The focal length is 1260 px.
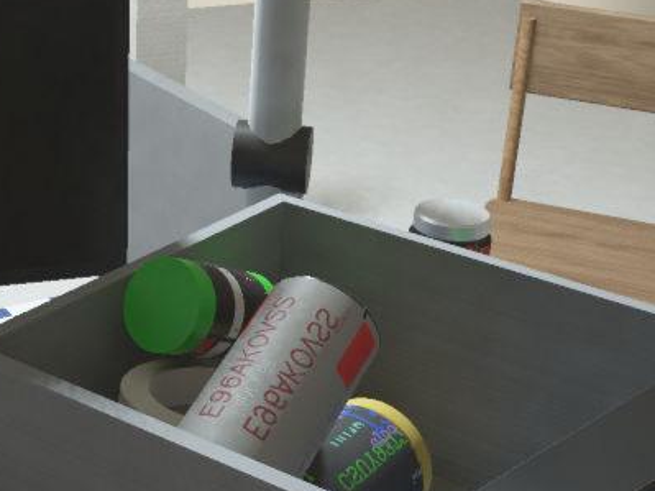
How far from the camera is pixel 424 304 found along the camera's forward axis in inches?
32.69

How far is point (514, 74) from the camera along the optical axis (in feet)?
7.803

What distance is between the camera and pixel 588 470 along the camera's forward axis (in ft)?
2.072

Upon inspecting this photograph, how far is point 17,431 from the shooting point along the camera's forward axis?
2.080 ft

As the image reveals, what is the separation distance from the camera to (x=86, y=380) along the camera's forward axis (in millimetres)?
730

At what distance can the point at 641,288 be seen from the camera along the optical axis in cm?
212.9

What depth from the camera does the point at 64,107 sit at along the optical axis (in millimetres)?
817

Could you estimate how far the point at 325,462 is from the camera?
2.321ft

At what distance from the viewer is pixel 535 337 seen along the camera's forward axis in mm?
792

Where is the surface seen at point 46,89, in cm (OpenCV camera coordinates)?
(-17.9, -9.9, 80.7)
